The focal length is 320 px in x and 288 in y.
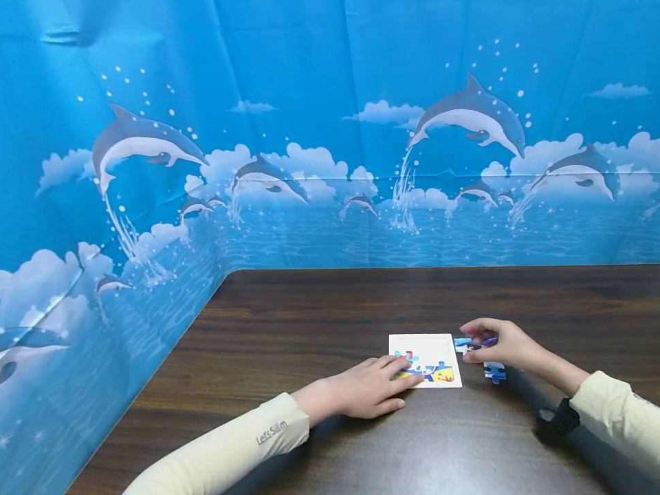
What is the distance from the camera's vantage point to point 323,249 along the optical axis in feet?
2.477

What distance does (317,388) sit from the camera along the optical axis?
1.371 ft

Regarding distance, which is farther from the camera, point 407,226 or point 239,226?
point 239,226

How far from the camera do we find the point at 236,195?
2.327 ft

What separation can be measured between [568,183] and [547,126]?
12.9 centimetres

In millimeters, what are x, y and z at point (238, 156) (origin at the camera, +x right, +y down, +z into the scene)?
(-174, -195, 652)

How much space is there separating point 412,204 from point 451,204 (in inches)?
3.05

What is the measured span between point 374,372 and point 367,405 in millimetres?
51

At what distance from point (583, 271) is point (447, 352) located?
389 millimetres

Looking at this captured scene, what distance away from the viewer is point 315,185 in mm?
654

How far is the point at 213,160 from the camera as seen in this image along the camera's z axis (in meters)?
0.671

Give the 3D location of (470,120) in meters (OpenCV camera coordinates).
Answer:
(0.233, -0.236, 0.516)

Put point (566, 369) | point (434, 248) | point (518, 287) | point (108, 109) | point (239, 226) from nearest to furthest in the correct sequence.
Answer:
point (566, 369), point (108, 109), point (518, 287), point (434, 248), point (239, 226)

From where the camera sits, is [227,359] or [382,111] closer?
[382,111]

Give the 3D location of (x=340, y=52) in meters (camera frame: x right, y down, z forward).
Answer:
(0.017, -0.332, 0.496)

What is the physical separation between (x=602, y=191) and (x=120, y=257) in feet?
2.737

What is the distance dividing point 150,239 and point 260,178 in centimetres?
23.1

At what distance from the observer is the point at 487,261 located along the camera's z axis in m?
0.683

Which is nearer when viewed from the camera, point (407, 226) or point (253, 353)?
point (253, 353)

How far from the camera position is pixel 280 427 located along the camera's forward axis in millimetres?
363

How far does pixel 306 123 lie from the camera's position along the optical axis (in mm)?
579

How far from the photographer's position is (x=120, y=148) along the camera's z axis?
1.805ft

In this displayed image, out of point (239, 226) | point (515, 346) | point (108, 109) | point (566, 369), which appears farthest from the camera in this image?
point (239, 226)
